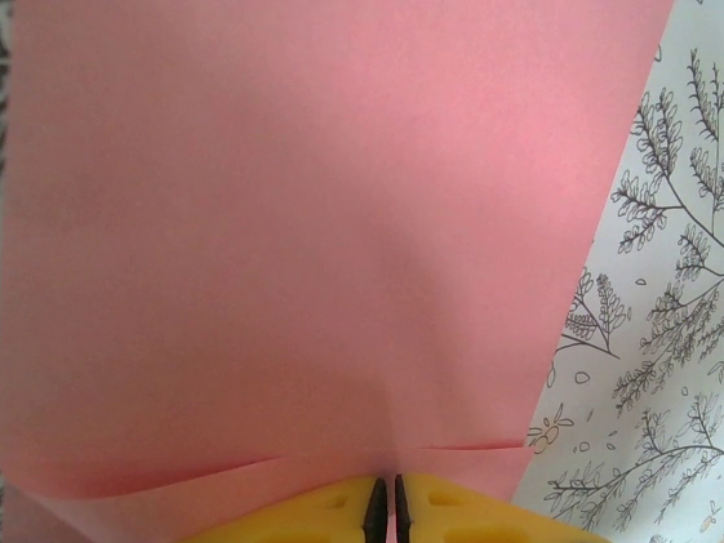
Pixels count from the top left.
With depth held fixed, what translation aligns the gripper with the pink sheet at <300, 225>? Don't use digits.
left: twelve millimetres, up: fifty-two millimetres
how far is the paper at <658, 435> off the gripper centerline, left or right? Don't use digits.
right: eighty-six millimetres
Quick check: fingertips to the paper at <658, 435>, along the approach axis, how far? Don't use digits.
fifty-five millimetres
